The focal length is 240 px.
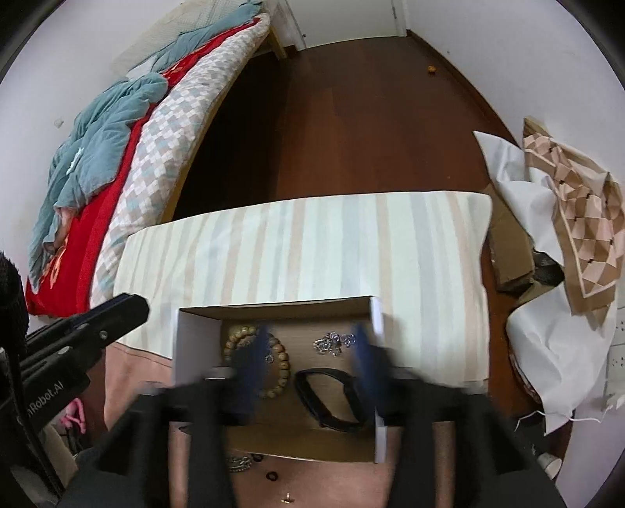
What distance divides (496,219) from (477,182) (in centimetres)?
27.8

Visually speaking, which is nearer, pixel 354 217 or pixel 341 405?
pixel 341 405

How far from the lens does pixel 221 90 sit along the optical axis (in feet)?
2.103

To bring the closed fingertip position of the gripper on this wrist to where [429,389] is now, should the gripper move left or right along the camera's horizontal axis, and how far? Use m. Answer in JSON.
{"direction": "right", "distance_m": 0.039}

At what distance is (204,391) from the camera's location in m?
0.069

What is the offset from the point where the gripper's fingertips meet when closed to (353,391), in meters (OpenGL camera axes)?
(0.035, -0.068, -0.049)

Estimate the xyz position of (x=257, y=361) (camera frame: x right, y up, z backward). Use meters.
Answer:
(-0.021, -0.039, -0.091)

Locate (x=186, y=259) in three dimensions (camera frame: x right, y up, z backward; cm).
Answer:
(-17.4, 0.9, -30.9)

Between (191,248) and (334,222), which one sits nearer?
(334,222)

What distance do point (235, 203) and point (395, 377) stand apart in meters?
0.979

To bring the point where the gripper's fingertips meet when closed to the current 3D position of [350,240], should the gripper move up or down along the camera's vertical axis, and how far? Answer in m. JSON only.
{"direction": "up", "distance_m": 0.063}

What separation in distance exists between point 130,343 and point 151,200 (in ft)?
1.003

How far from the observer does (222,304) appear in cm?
27.2

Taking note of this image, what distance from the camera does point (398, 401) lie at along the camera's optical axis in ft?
0.229

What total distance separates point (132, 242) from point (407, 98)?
125.3cm

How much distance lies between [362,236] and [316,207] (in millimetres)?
66

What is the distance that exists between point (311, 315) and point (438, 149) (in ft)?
2.948

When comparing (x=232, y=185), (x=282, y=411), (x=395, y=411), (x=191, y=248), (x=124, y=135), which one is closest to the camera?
(x=395, y=411)

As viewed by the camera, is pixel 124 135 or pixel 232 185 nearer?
pixel 124 135

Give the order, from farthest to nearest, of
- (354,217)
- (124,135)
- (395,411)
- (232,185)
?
(232,185) → (124,135) → (354,217) → (395,411)

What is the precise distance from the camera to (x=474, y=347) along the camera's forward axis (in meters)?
0.180

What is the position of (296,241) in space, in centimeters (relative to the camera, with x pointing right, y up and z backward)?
(-1.5, 2.7, -27.0)

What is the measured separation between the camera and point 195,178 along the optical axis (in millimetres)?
1077

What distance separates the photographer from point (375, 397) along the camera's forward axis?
75mm

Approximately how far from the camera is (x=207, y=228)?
31.5 cm

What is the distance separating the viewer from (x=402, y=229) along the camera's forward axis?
0.786 feet

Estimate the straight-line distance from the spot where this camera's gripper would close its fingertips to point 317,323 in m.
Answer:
0.103
